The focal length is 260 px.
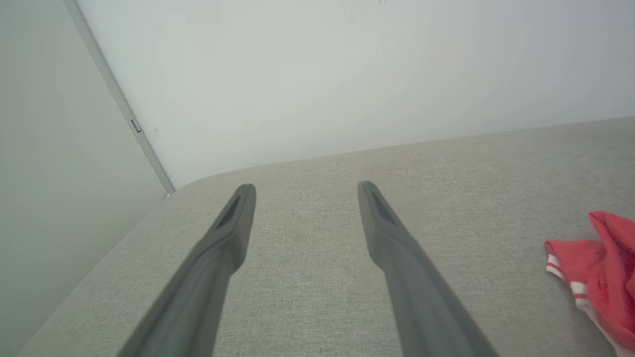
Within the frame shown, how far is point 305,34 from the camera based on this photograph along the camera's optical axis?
0.552m

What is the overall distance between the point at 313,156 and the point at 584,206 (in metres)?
0.540

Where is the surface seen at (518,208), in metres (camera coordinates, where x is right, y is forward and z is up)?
(0.211, 0.265, -0.032)

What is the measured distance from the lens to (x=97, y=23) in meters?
0.579

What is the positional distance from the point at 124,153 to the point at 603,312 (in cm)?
85.6

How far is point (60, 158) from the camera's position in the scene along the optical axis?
503 millimetres

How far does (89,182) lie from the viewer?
55.8 centimetres

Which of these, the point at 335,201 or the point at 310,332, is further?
the point at 335,201

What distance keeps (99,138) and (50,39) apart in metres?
0.219

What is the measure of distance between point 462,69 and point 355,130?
27.0 centimetres

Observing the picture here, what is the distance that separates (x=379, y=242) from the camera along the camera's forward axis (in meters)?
0.081

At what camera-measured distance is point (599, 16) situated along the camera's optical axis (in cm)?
47.1

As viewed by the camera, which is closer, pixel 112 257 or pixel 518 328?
pixel 518 328

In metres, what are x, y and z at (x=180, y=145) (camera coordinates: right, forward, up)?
(-0.387, 0.733, 0.093)

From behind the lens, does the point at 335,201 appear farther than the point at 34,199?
No

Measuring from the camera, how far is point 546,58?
0.519 meters

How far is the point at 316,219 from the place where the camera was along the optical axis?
0.321 m
